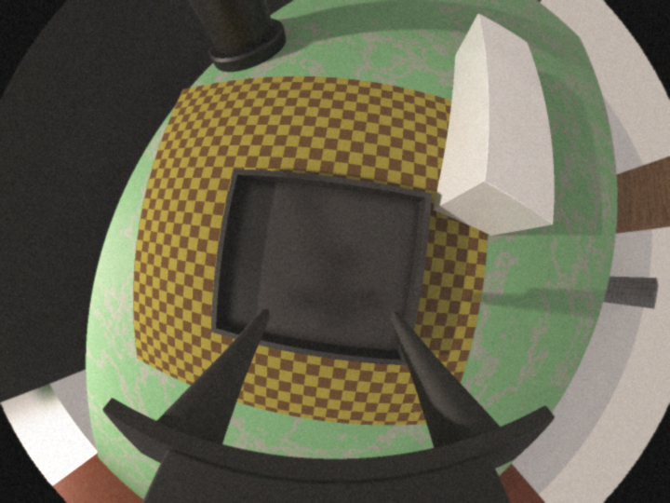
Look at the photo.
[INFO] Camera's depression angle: 88 degrees
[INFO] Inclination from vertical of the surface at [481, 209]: 0 degrees
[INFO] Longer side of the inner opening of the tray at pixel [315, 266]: 137 mm
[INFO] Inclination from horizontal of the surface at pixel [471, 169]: 90 degrees
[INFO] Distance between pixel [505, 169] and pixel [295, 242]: 144 mm
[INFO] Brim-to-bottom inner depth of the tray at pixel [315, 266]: 14 mm
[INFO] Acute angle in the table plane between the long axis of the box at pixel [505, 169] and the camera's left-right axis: 72 degrees
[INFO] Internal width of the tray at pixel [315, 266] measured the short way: 115 mm
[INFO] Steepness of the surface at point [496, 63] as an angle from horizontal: 0 degrees
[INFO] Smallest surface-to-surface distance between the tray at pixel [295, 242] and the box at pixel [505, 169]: 9 mm
